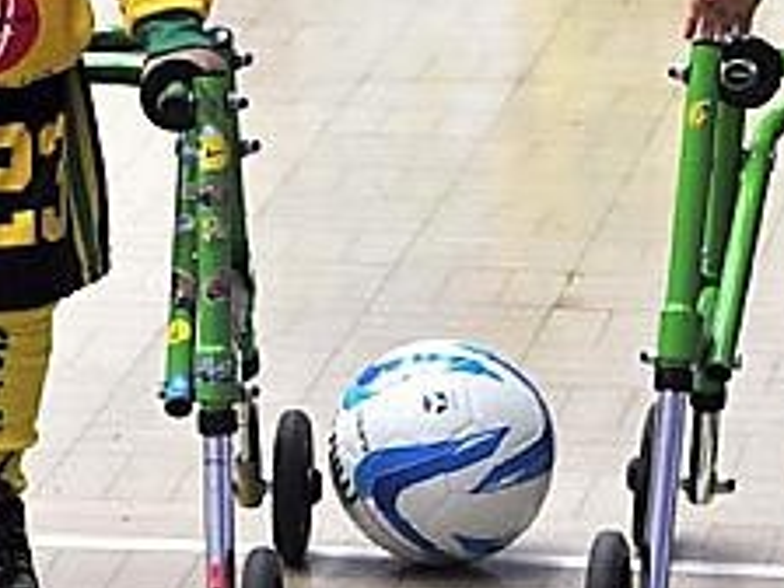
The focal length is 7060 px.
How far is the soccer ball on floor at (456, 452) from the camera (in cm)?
757.9
